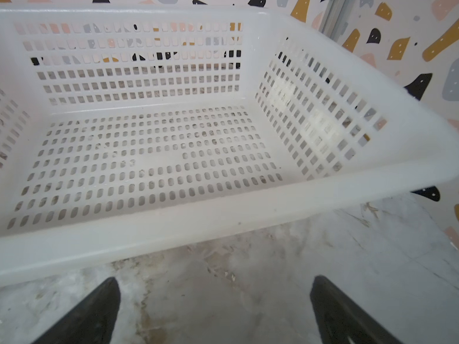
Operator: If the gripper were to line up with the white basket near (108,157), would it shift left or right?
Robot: left
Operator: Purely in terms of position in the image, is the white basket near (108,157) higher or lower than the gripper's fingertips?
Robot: higher
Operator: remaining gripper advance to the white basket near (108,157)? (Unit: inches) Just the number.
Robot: 5.3
